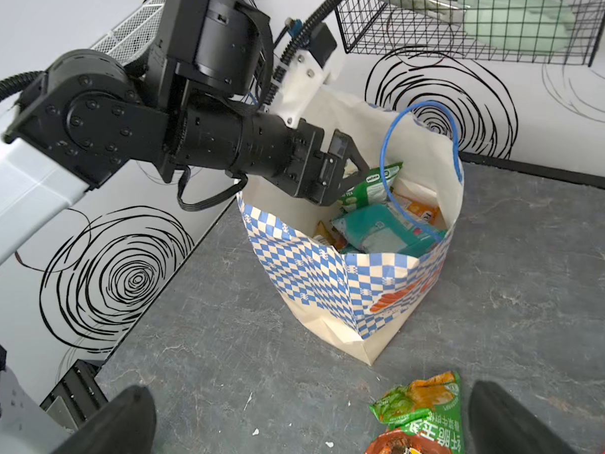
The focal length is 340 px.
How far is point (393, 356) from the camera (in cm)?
49.8
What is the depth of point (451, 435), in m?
0.380
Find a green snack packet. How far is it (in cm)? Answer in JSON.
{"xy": [419, 451], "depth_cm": 37.8}
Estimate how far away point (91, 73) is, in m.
0.201
